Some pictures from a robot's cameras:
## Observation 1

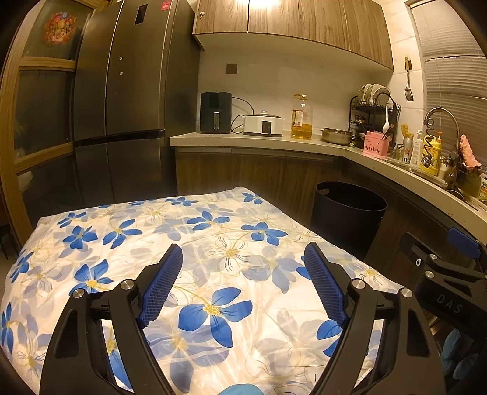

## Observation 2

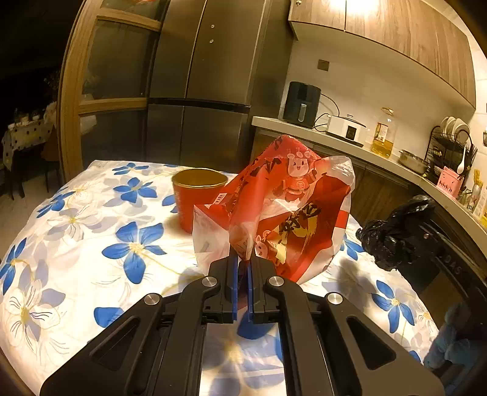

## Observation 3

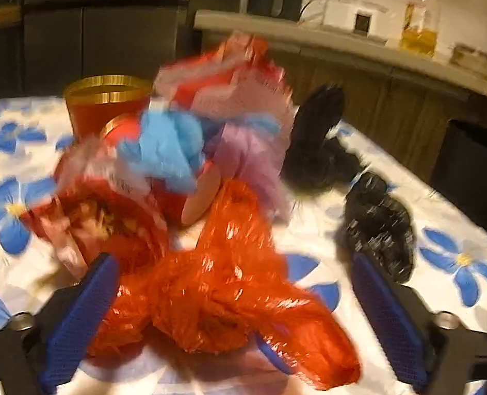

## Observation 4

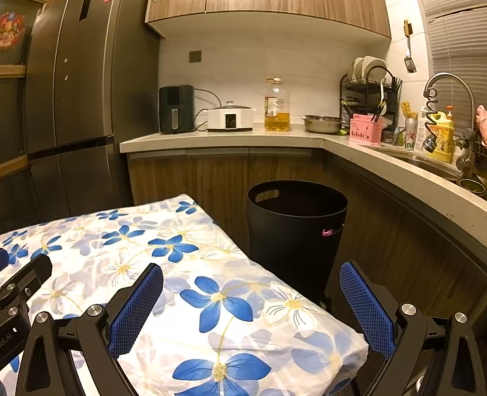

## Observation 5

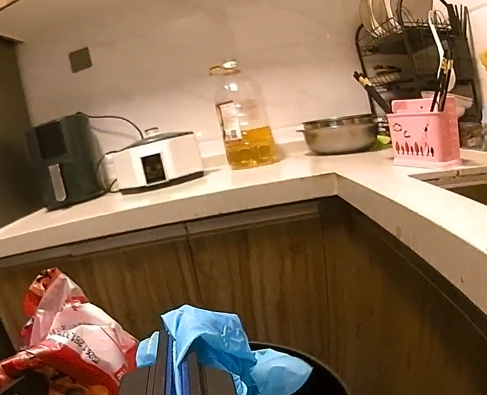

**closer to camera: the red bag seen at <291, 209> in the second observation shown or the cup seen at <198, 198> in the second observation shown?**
red bag

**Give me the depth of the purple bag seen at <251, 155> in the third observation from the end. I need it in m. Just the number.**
0.222

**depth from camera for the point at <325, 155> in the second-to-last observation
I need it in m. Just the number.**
0.980

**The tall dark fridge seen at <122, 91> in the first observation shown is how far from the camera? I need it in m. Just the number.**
0.716

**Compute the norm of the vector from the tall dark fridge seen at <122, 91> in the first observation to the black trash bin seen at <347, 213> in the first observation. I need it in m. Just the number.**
1.106

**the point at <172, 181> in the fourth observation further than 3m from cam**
no

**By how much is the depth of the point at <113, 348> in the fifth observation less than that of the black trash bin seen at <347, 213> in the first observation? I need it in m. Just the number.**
0.251

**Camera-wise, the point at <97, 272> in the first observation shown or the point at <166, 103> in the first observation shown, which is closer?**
point at <97, 272> in the first observation shown

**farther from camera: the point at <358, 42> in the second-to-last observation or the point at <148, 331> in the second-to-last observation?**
point at <358, 42> in the second-to-last observation

